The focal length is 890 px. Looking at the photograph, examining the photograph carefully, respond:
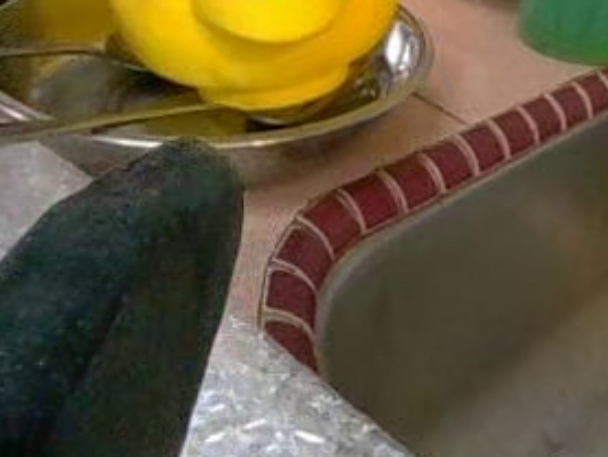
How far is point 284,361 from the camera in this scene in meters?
0.207

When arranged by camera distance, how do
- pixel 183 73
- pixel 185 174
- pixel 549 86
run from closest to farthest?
pixel 185 174, pixel 183 73, pixel 549 86

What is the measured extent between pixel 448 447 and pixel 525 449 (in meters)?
0.039

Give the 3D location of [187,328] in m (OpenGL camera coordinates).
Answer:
(-0.010, -0.009, -0.086)

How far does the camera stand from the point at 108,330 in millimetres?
69

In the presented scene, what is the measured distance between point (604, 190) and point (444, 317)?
110 millimetres

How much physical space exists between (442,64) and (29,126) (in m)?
0.175

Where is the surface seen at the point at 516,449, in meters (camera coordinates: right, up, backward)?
(0.097, -0.099, -0.404)

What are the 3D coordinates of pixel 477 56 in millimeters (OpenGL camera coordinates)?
(78, 77, -386)

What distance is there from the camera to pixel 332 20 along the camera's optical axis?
28.3 centimetres

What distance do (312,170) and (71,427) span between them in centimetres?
24.1

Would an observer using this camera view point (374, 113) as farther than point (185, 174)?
Yes

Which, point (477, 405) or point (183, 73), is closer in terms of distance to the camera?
point (183, 73)

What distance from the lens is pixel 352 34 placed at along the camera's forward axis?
29.4 cm

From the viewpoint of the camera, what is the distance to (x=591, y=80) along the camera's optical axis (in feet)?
1.228

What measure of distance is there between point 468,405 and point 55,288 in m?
0.345

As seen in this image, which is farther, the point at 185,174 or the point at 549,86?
the point at 549,86

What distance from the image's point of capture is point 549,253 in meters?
0.387

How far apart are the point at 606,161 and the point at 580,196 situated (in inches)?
0.82

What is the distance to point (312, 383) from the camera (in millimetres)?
201

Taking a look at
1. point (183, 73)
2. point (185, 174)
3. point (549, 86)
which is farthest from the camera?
point (549, 86)

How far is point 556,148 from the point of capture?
1.171 ft

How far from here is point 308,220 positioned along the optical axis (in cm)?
28.5
